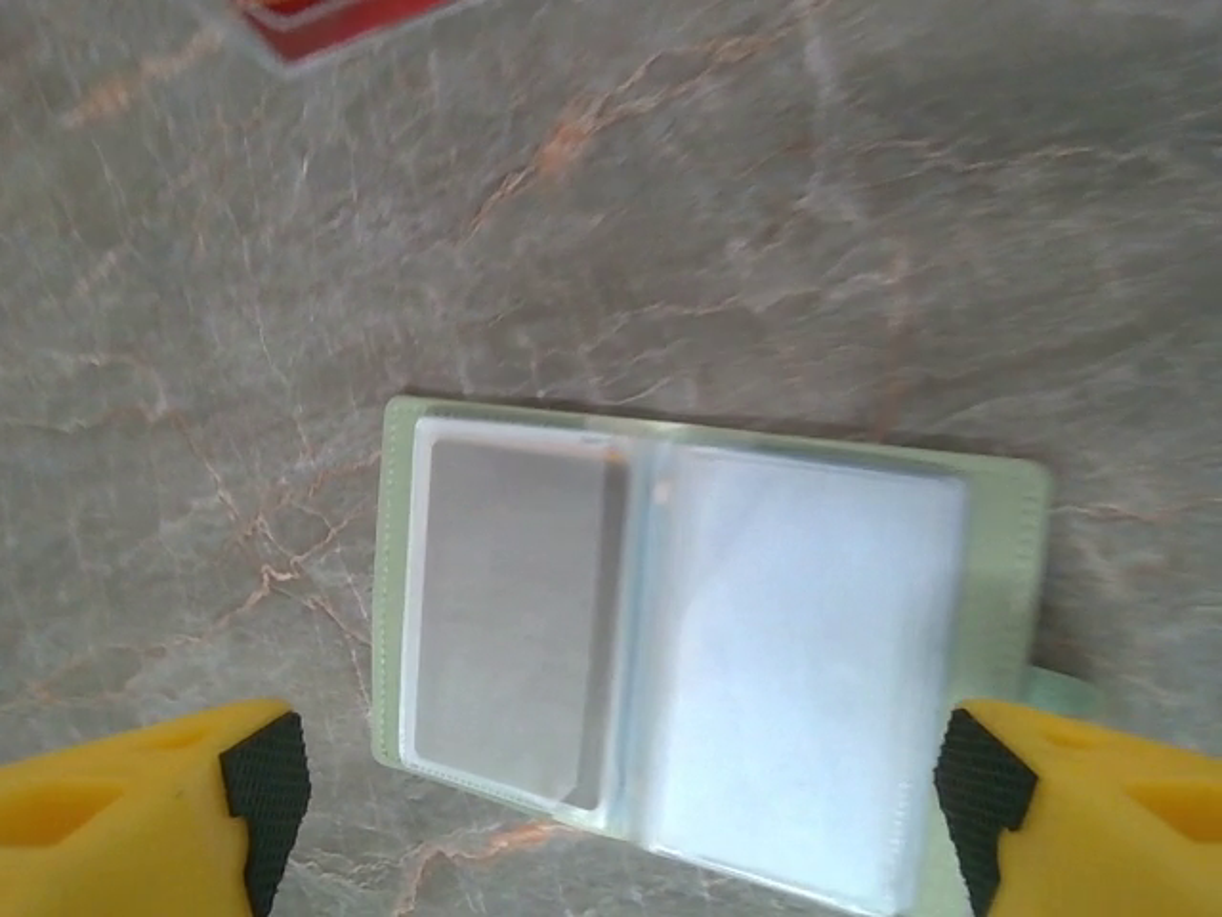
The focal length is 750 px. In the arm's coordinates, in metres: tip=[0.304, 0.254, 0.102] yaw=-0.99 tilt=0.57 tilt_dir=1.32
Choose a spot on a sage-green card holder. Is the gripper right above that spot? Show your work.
Sage-green card holder: pixel (707, 660)
Going straight down, the gripper lands at: (759, 596)
Offset right in the image ≈ -0.011 m
Offset up in the image ≈ -0.015 m
Image right, in the arm's axes = (cos(yaw), sin(yaw)) = (cos(-0.99), sin(-0.99)) = (0.549, -0.836)
Image up, in the arm's axes = (-sin(yaw), cos(yaw)) = (0.836, 0.549)
Move = offset right × image right + offset up × image up = -0.011 × (0.549, -0.836) + (-0.015) × (0.836, 0.549) = (-0.019, 0.001) m
Goal = tip + move = (0.304, 0.254) + (-0.019, 0.001) = (0.285, 0.255) m
Length of the move = √((-0.019)² + 0.001²) = 0.019 m
Lined up (within 0.02 m)? 0.019 < 0.02, so yes
